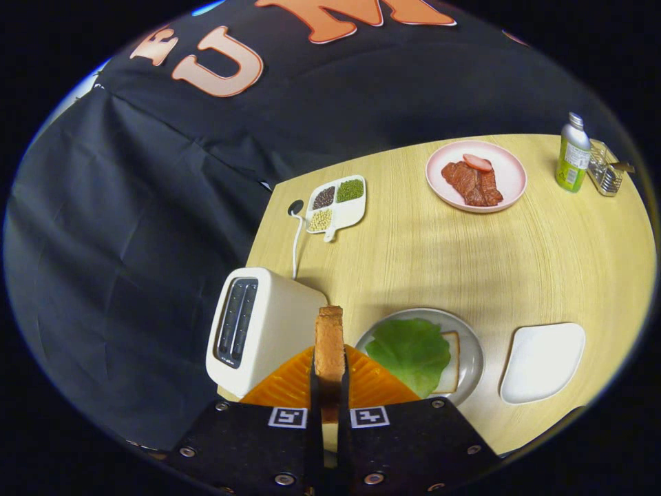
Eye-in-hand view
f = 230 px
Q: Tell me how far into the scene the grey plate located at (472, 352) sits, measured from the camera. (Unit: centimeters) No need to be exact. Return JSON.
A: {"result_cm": 22}
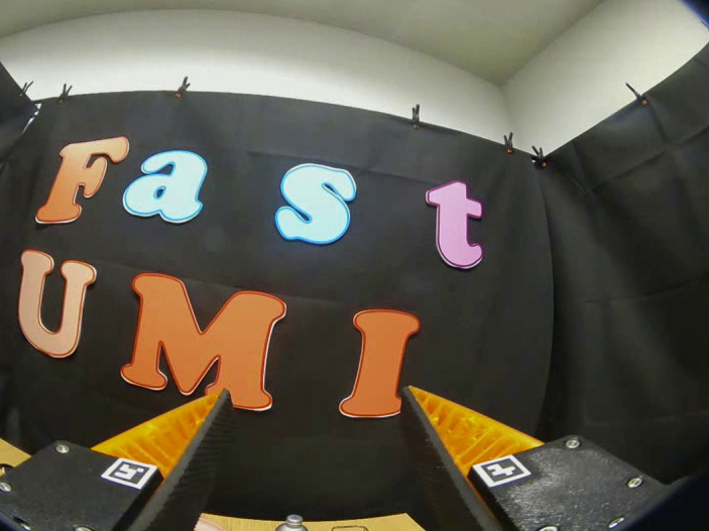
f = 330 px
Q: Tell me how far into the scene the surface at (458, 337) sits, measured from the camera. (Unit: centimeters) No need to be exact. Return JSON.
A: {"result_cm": 80}
